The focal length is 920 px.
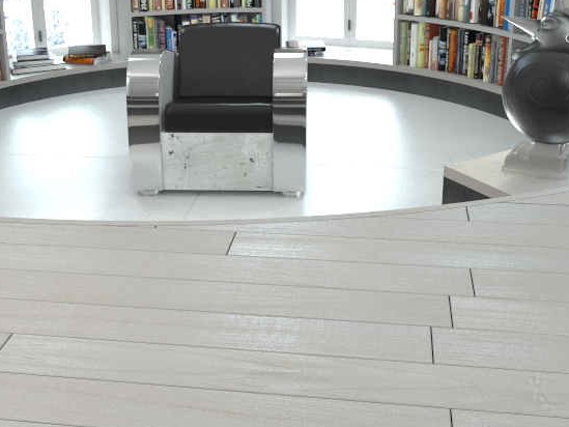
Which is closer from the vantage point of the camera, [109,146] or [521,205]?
[521,205]

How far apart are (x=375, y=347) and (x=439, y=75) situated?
445 centimetres

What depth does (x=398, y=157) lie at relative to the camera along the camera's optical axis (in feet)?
15.9

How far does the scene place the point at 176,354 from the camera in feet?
5.30

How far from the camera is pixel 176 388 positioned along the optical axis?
152cm

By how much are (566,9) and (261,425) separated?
193 cm

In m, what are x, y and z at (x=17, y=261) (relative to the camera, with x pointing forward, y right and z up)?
(1.97, -0.58, -0.11)

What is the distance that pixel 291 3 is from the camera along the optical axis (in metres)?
6.72

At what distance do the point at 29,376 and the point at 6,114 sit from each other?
4410 millimetres

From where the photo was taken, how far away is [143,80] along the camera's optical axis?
411 cm

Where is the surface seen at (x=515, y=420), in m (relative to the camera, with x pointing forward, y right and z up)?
(1.45, 0.35, -0.31)

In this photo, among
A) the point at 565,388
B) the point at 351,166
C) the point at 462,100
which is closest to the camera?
the point at 565,388

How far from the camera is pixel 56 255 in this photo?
2.00 meters

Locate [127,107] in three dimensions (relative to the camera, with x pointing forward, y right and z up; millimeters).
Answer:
(4134, -714, 484)

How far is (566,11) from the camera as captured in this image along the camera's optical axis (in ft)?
9.36

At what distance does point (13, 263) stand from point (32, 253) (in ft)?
0.20

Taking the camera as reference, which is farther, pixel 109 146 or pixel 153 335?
pixel 109 146

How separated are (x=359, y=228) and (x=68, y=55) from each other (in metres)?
4.45

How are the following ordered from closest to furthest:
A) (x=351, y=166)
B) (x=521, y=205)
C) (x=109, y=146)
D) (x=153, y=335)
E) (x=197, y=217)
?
(x=153, y=335), (x=521, y=205), (x=197, y=217), (x=351, y=166), (x=109, y=146)

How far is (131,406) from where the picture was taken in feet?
4.81

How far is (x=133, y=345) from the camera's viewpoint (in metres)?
1.65

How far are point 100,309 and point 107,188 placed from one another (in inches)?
106

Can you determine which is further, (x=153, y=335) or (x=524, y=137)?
(x=524, y=137)
